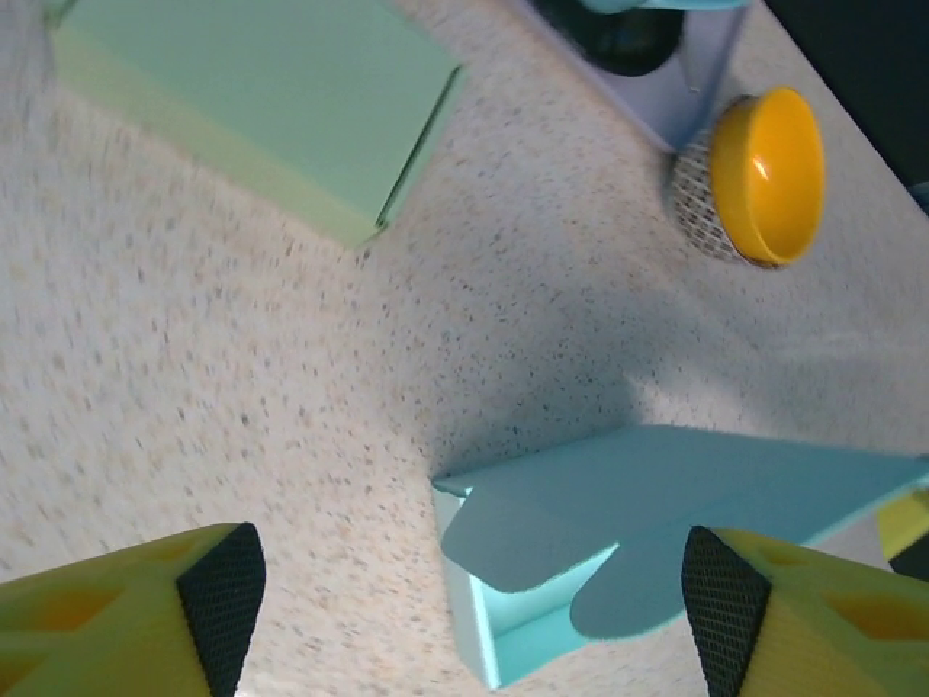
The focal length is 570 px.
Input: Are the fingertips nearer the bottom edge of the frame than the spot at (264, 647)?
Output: No.
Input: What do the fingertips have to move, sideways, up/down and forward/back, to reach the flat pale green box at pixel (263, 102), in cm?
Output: Looks like 9.2 cm to the left, 5.7 cm up and 19.6 cm forward.
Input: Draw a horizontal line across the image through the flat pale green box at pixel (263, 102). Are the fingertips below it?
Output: Yes.
